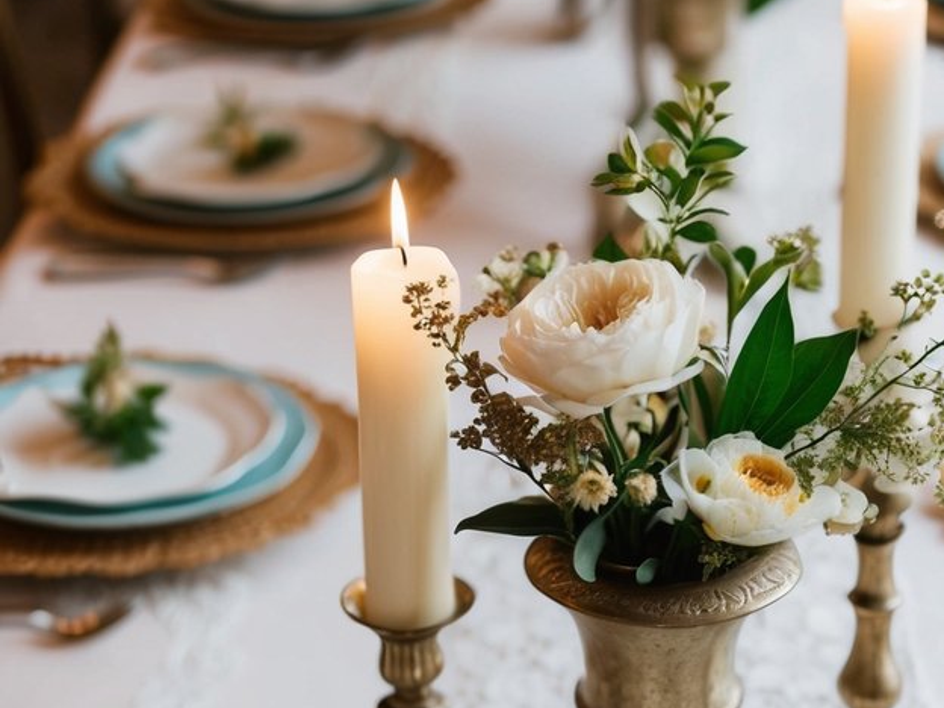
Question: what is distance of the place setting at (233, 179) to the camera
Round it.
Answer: 242 cm

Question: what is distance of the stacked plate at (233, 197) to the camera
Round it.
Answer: 237 cm

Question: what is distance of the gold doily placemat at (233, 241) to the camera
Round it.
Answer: 233 cm

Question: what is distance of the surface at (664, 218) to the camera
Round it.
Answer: 151 cm

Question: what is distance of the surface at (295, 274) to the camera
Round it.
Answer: 232 cm

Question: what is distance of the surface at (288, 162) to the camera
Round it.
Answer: 244 cm

